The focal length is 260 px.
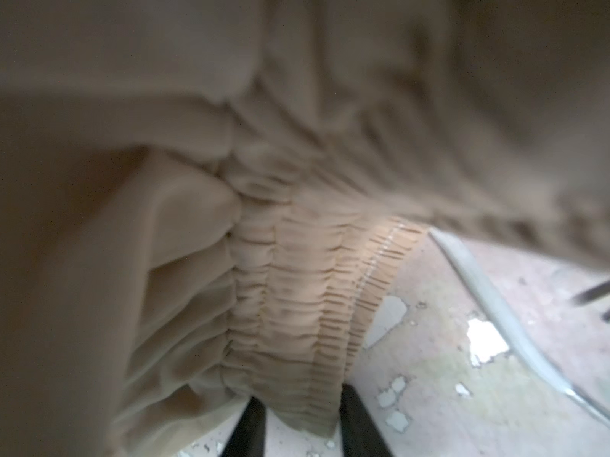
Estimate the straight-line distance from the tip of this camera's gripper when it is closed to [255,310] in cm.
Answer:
3.8

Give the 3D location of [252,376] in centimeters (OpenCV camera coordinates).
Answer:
(-1.8, 4.7, 8.3)

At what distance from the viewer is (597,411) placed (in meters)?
0.07

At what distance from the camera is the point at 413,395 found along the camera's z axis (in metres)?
0.09

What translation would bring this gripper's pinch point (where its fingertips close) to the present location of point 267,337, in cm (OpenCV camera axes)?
(-1.0, -2.5, -1.0)

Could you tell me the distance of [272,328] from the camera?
7.9 cm

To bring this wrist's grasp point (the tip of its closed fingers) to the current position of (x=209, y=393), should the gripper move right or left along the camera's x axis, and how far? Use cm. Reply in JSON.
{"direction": "left", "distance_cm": 3.3}

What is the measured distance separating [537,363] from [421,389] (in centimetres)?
3.4

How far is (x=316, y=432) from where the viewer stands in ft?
0.28

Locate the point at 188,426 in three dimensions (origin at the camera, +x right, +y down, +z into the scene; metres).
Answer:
(-0.043, 0.069, 0.091)

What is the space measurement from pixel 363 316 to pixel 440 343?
0.083 feet

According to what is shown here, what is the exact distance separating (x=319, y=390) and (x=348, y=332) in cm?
2.1

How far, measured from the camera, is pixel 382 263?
0.08m

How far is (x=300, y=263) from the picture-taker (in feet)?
0.24

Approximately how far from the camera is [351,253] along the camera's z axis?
0.08 m

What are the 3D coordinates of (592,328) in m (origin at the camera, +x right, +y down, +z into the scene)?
(0.080, 0.026, 0.070)

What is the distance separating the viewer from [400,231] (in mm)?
80

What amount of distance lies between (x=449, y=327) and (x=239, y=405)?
0.08 m

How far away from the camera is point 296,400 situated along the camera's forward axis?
0.271 ft

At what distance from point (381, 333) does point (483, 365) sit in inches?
1.25

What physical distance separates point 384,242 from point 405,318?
1.00 inches
